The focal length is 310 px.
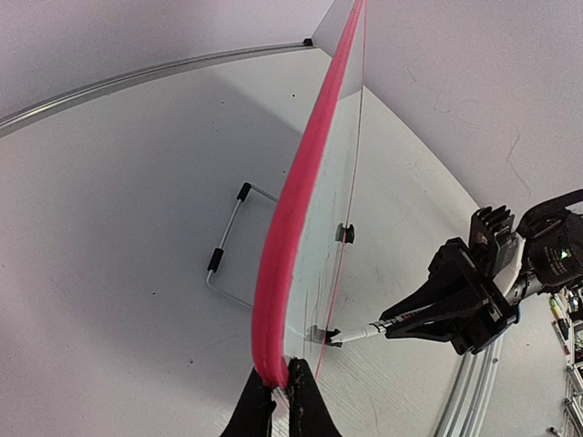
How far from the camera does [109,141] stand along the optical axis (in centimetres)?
35.9

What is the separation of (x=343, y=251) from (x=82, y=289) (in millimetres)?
339

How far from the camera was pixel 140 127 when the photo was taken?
0.39 m

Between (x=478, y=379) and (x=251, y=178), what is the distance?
0.50m

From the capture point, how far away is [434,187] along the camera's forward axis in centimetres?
66.8

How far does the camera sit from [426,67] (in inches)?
27.35

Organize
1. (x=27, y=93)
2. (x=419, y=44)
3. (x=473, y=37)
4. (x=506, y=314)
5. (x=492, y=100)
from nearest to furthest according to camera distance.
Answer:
(x=506, y=314) < (x=27, y=93) < (x=473, y=37) < (x=492, y=100) < (x=419, y=44)

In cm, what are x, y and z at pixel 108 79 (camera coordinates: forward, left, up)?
(42.1, 28.6, 21.8)

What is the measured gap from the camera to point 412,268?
19.14 inches

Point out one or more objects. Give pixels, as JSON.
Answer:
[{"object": "wire stand", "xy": [215, 260]}]

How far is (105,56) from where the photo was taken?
390 mm

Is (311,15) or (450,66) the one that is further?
(311,15)

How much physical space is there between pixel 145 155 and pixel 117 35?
21.1cm

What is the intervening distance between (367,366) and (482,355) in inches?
10.67

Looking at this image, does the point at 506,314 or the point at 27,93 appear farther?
the point at 27,93

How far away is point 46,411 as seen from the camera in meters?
0.18

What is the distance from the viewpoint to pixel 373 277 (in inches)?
17.19

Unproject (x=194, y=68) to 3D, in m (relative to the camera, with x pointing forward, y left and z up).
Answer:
(0.524, 0.168, 0.271)
